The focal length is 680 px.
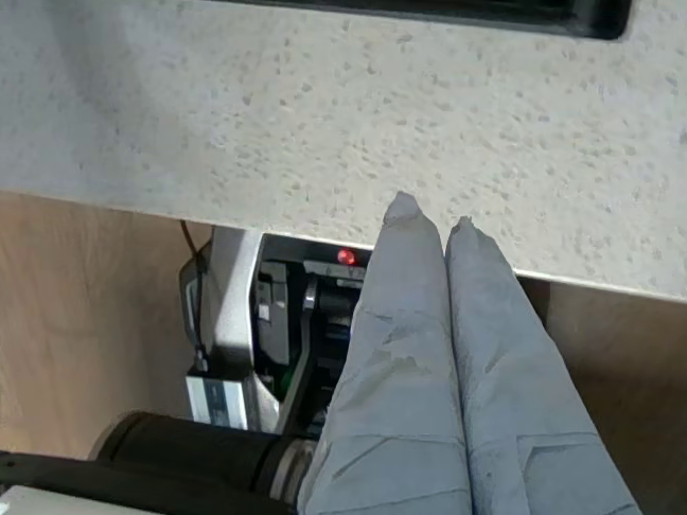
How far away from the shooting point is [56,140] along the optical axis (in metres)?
0.32

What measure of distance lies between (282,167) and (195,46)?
0.193ft

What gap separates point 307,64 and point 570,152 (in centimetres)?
10.7

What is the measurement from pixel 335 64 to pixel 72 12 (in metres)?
0.11

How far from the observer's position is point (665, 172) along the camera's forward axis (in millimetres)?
249

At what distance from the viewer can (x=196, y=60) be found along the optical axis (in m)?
0.28

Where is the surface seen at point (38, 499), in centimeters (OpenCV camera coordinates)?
(-20.4, 16.3, 46.0)

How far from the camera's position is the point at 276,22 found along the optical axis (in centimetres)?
26.8

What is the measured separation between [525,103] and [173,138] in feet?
0.49

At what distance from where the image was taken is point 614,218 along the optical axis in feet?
0.86

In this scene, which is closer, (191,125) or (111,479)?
(191,125)

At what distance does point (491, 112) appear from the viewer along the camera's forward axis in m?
0.26

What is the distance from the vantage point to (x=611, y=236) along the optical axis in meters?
0.27

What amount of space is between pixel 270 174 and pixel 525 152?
0.11m

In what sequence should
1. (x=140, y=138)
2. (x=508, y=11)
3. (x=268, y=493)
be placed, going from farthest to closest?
1. (x=268, y=493)
2. (x=140, y=138)
3. (x=508, y=11)

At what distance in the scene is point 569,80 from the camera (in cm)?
24.5

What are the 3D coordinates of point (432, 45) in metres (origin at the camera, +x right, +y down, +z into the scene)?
(0.033, -0.078, 0.255)

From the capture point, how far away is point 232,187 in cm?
30.5

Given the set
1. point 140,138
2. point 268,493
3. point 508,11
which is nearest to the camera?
point 508,11

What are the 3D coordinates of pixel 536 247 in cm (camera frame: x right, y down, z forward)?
(8.0, -0.4, 27.7)

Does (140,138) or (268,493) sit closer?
(140,138)

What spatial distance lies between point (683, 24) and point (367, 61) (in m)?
0.11
